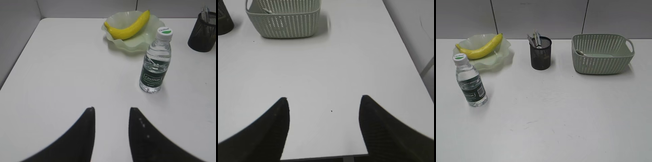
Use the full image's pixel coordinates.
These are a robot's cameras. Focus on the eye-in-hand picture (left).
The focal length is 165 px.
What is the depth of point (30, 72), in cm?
48.8
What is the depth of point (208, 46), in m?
0.531
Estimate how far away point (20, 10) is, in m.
0.555
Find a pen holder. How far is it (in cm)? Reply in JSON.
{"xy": [202, 34], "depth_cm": 51.2}
